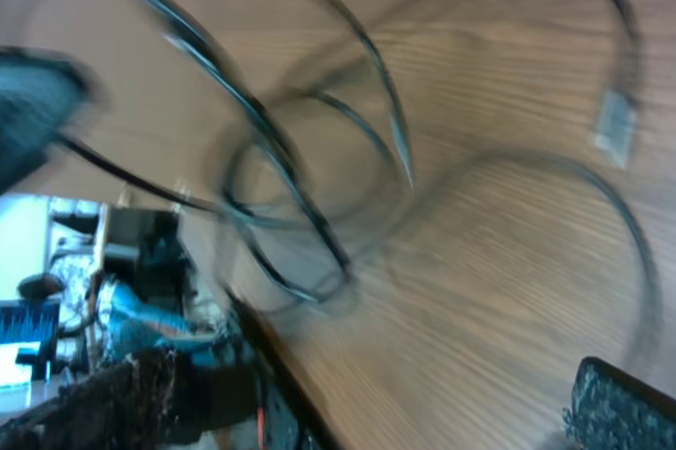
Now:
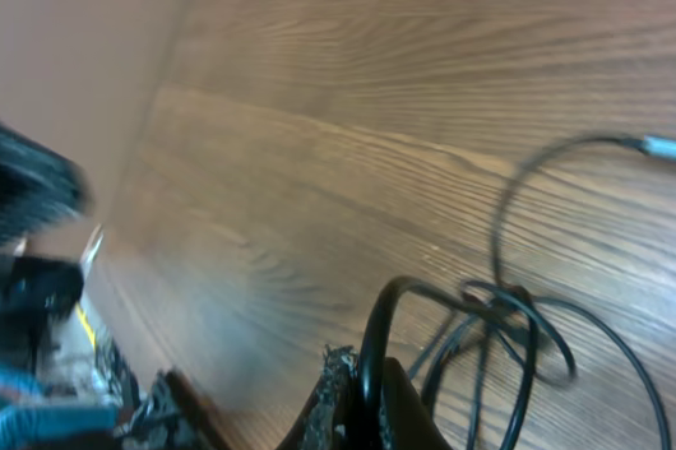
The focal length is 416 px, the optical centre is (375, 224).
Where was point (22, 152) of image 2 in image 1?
moved
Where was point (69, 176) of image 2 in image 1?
moved
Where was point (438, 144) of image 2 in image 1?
[444, 22]
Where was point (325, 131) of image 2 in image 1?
[338, 39]
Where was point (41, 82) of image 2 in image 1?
[105, 47]
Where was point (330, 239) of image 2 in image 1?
[349, 153]
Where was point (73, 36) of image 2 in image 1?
out of view
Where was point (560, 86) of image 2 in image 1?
out of view
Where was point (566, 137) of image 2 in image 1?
out of view
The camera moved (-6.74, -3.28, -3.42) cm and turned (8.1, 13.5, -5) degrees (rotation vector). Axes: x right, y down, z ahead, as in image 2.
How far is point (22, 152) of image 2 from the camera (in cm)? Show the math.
In image 1: it moved, so can't triangulate
Estimated depth: about 14.0 cm
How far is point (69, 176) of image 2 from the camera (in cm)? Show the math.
In image 1: it moved, so can't triangulate
Estimated depth: about 14.3 cm
